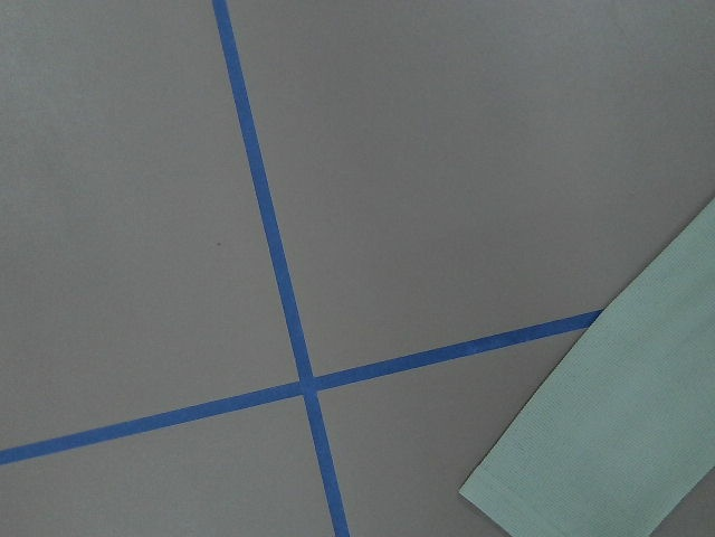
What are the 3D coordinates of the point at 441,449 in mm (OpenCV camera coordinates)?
(59, 125, 366)

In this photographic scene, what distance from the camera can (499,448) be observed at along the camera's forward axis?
0.364 m

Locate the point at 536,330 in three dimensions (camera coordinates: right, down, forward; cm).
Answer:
(12.7, 4.2, 36.9)

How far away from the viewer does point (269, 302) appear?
370mm

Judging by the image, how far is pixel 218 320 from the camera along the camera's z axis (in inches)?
14.56

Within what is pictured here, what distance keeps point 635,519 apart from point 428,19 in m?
0.384

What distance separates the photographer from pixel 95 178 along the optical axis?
375 mm

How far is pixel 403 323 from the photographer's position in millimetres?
369

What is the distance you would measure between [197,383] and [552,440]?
0.253m

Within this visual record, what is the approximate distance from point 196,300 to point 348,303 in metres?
0.108

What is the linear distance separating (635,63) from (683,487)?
0.303 m

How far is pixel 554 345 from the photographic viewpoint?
369mm

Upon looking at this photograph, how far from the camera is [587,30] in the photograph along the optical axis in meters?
0.376

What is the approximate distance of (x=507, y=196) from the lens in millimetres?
372

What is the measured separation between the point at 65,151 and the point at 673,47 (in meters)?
0.447

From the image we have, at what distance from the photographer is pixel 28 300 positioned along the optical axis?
1.219ft

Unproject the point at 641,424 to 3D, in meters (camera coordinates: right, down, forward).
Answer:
(0.199, 0.107, 0.363)

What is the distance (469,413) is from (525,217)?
144 millimetres
